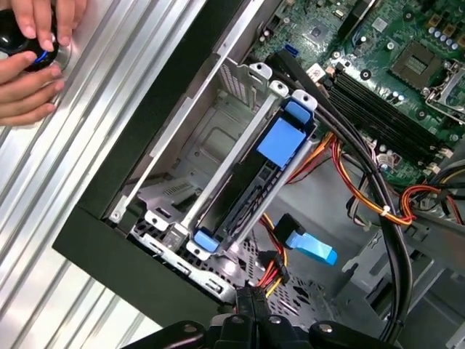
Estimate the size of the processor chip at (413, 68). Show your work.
Real size: about 4.0 cm
Endpoints: (405, 81), (427, 50)
Size in pixels = sqrt((427 - 405)^2 + (81 - 50)^2) = 38 px
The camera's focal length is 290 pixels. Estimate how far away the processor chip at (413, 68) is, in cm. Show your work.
Depth = focal length * real size / size in pixels = 290 * 4.0 / 38 = 30.5 cm
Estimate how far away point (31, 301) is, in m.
0.382
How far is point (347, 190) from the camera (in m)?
0.341
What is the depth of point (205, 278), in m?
0.187
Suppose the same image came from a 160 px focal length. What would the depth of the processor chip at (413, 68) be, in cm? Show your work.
Depth = focal length * real size / size in pixels = 160 * 4.0 / 38 = 16.8 cm
